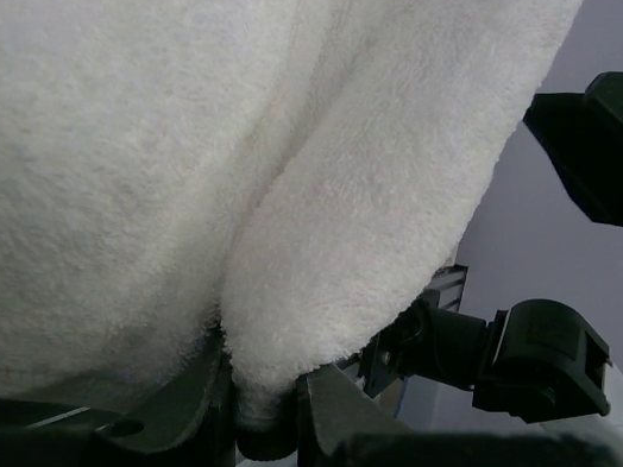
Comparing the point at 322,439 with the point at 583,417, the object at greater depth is the point at 583,417.
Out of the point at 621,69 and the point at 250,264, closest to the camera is the point at 250,264.
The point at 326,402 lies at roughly 8.5 centimetres from the camera.
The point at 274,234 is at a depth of 12.4 centimetres.
